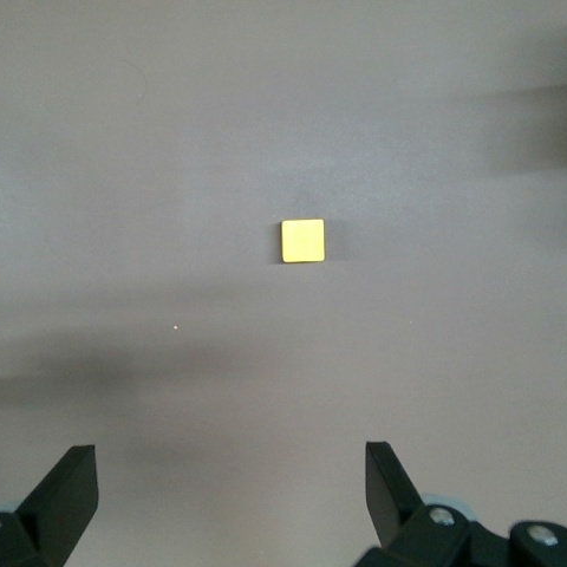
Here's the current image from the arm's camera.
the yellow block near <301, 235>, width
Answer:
Around 0.050 m
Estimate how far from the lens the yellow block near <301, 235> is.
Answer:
Around 0.556 m
